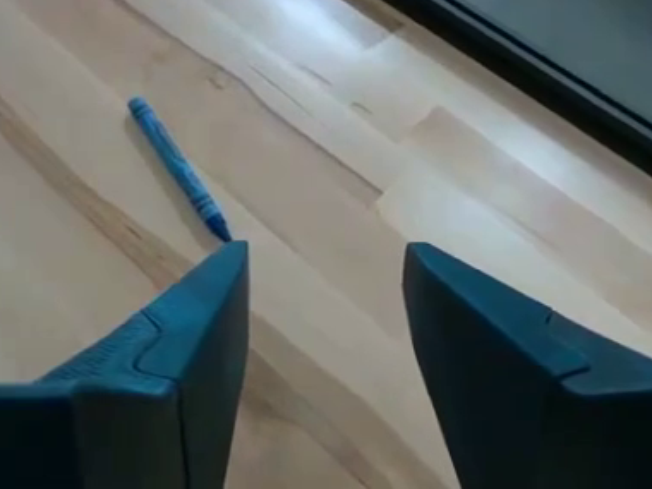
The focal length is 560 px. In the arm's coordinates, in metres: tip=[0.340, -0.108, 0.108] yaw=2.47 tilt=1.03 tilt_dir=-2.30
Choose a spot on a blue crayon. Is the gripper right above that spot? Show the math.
Blue crayon: at (177, 179)
Going straight down, the gripper lands at: (283, 432)
Gap right in the picture ≈ -0.050 m
Gap up in the picture ≈ 0.107 m
Picture right, in the arm's axes = (cos(yaw), sin(yaw)) = (cos(2.47), sin(2.47)) = (-0.783, 0.622)
Picture up, in the arm's axes = (-sin(yaw), cos(yaw)) = (-0.622, -0.783)
Move = gap right · picture right + gap up · picture up = -0.050 · (-0.783, 0.622) + 0.107 · (-0.622, -0.783) = (-0.027, -0.115) m
Target = tip + move = (0.340, -0.108) + (-0.027, -0.115) = (0.313, -0.223) m
Length of the move = √((-0.027)² + (-0.115)²) = 0.118 m
Lined up (within 0.02 m)? 0.118 ≥ 0.02, so no
